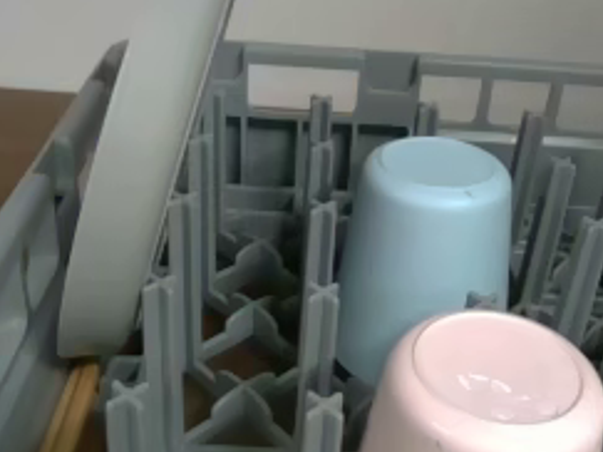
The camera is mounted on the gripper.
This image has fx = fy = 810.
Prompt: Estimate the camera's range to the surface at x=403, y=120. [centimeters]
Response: about 43.8 cm

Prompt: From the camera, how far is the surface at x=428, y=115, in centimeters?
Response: about 43.6 cm

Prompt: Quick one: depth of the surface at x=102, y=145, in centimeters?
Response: about 23.3 cm

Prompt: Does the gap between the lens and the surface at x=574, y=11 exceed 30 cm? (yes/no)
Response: yes

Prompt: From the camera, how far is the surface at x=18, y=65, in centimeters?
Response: about 63.2 cm

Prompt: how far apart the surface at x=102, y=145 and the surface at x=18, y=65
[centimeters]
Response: about 44.4 cm

